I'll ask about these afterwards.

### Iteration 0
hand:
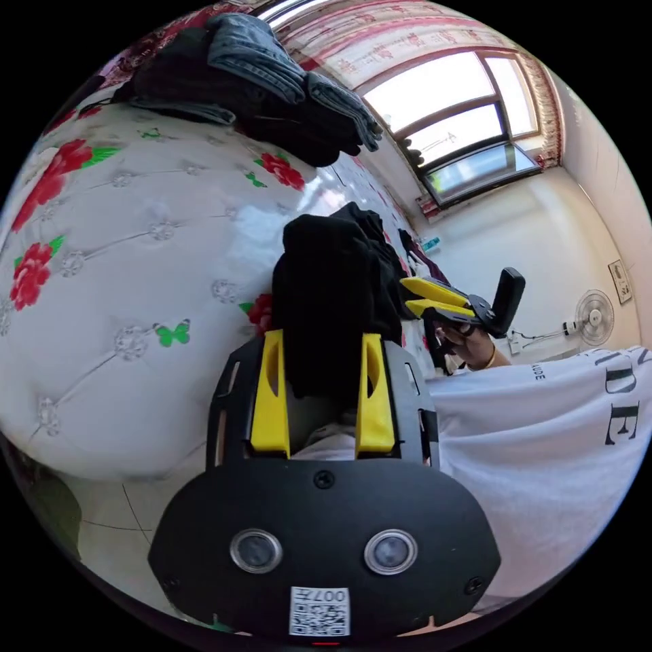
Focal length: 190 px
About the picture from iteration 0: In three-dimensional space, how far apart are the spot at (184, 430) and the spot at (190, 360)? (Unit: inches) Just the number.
3.2
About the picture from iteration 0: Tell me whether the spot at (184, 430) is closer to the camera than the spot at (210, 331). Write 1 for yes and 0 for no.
1

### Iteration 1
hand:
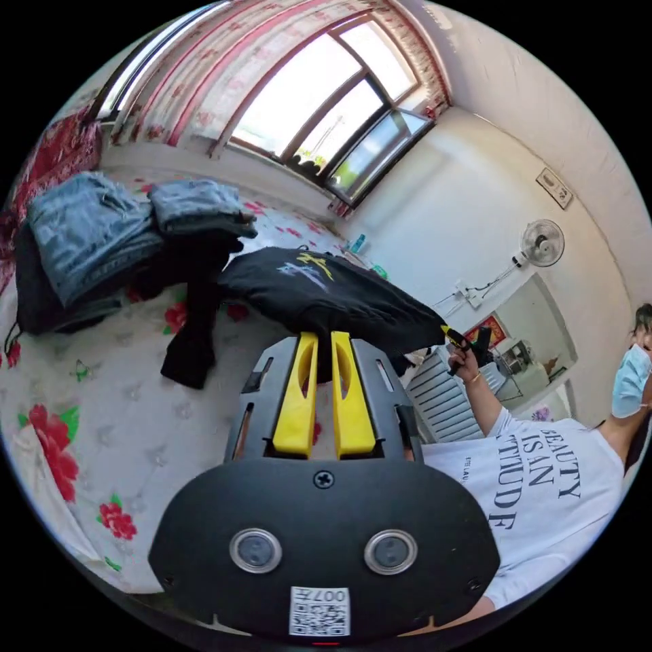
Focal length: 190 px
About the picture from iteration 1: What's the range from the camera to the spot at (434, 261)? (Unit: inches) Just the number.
81.8
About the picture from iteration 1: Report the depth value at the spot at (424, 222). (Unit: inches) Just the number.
79.0

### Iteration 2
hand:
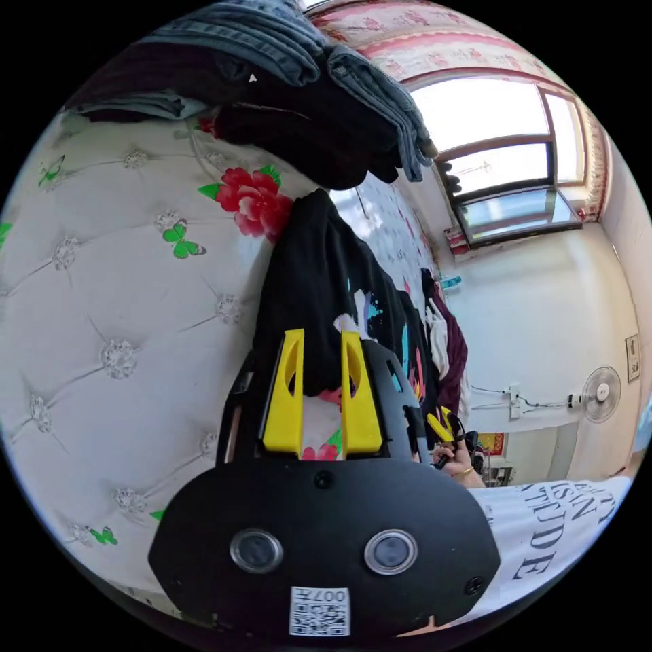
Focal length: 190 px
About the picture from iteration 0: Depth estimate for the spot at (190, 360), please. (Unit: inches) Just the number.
7.6
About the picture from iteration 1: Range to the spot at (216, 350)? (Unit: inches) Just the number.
21.5
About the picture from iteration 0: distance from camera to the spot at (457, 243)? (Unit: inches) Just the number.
81.4
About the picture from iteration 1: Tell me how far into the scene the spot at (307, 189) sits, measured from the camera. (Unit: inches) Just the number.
81.5
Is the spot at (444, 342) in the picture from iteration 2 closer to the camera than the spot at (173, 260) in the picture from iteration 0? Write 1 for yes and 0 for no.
0
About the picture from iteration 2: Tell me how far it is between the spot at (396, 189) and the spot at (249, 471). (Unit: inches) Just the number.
76.9
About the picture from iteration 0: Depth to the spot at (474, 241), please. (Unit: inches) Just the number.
74.7
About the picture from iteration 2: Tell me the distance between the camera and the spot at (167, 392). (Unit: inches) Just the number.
6.1
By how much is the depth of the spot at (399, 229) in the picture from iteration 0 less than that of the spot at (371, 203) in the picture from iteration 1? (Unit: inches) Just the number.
33.1
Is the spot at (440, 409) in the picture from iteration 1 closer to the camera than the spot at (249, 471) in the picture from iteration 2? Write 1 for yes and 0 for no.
0
